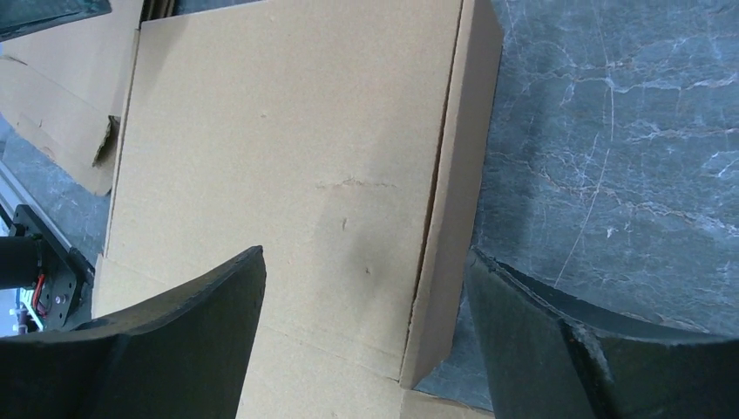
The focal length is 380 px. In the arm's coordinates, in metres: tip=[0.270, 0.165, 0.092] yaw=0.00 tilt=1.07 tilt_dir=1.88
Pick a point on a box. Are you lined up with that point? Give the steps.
Box: at (306, 118)
Going straight down, the gripper lands at: (388, 252)
Error right in the image: about -0.046 m
Error up in the image: about 0.069 m
Image right, in the arm's axes = (cos(yaw), sin(yaw)) = (cos(0.00), sin(0.00)) = (1.000, 0.000)
Image up, in the arm's axes = (-sin(yaw), cos(yaw)) = (0.000, 1.000)
Move = error right * image right + error up * image up = -0.046 * (1.000, 0.000) + 0.069 * (0.000, 1.000) = (-0.046, 0.069) m
New position = tip + move = (0.270, 0.165) + (-0.046, 0.069) = (0.224, 0.234) m
Distance to move = sqrt((-0.046)^2 + 0.069^2) = 0.083 m
Lined up (within 0.02 m)? 0.083 >= 0.02, so no
